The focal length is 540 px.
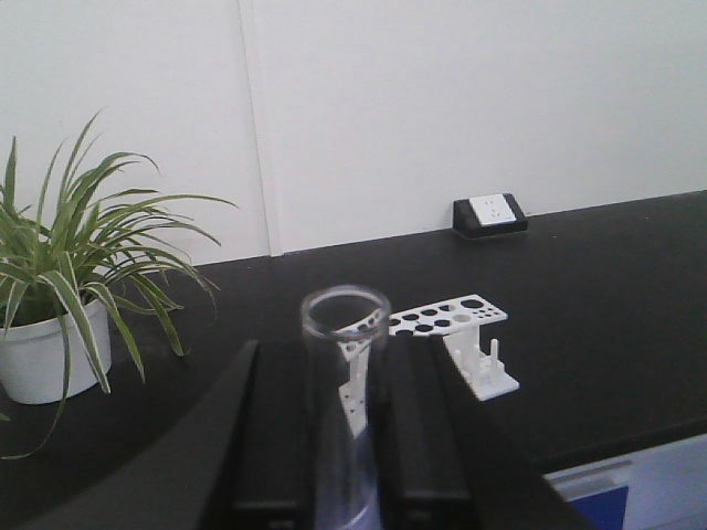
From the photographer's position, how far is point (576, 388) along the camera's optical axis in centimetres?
69.9

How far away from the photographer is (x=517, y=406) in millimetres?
670

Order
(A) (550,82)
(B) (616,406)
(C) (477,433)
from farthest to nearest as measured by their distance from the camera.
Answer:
1. (A) (550,82)
2. (B) (616,406)
3. (C) (477,433)

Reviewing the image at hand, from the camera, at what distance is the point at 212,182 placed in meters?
1.126

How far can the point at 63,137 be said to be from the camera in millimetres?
1031

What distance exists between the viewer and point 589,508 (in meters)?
0.653

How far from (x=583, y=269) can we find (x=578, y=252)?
0.305ft

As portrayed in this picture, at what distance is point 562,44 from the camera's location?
1.227 metres

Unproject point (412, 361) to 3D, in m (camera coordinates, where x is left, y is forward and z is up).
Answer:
(-0.013, 0.102, -0.023)

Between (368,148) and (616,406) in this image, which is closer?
(616,406)

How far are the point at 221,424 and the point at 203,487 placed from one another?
0.051 feet

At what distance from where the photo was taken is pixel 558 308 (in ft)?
2.942

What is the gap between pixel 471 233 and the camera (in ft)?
4.011

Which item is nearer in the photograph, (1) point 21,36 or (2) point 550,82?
(1) point 21,36

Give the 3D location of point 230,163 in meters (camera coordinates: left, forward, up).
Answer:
(0.232, 1.123, 0.158)

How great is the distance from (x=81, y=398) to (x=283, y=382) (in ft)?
2.466

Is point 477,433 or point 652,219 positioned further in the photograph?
point 652,219

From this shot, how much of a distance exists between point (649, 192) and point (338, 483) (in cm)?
154.1

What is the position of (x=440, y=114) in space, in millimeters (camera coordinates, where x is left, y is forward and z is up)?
(-214, 1205, 279)

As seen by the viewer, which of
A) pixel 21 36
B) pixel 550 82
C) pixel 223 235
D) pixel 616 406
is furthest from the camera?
pixel 550 82

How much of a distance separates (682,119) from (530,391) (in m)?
1.027

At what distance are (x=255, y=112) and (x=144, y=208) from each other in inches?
16.40

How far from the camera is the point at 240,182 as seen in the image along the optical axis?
114.1 centimetres
